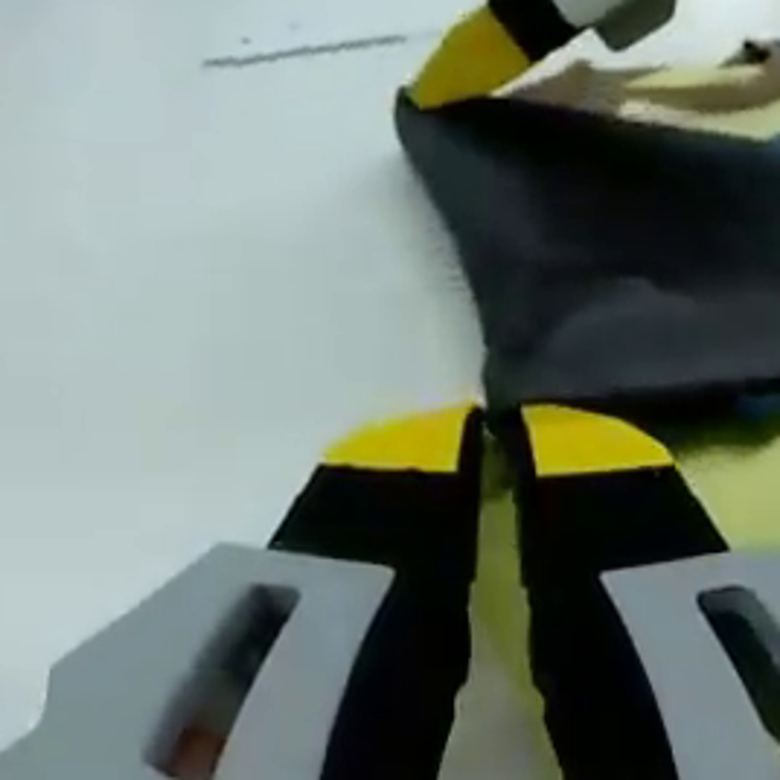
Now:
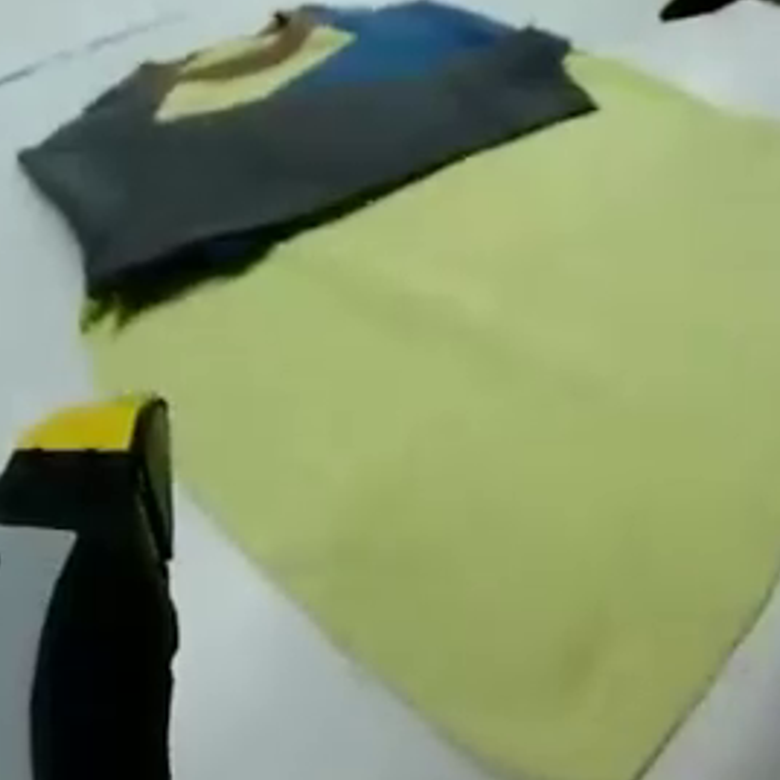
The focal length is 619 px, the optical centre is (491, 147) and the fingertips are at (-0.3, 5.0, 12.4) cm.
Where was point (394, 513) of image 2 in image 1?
out of view
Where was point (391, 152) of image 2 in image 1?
out of view
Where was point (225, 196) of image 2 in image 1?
[741, 294]
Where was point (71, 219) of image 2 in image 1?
[459, 260]
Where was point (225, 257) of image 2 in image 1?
[760, 415]
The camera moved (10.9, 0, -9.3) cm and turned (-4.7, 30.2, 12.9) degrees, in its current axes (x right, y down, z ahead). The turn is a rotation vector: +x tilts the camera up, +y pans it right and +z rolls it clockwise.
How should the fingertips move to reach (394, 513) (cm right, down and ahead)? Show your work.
Same point in image 1: out of view, so can't triangulate
Estimated depth ≈ 16.0 cm
Right of the camera ≈ -2.9 cm
Down from the camera ≈ 11.0 cm
Offset = (right, down, depth) − fingertips = (-2.9, 11.0, 16.0) − (-0.3, 5.0, 12.4) = (-2.6, 6.0, 3.6) cm
Between the fingers? no
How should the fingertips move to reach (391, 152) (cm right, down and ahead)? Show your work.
Same point in image 1: out of view, so can't triangulate
Estimated depth ≈ 31.4 cm
Right of the camera = (x − centre x) × depth ÷ focal length = (391 − 491) × 31.4 ÷ 619 = -5.1 cm
Down from the camera = (y − centre y) × depth ÷ focal length = (152 − 147) × 31.4 ÷ 619 = 0.3 cm
Offset = (right, down, depth) − fingertips = (-5.1, 0.3, 31.4) − (-0.3, 5.0, 12.4) = (-4.8, -4.7, 19.0) cm
Between the fingers? no
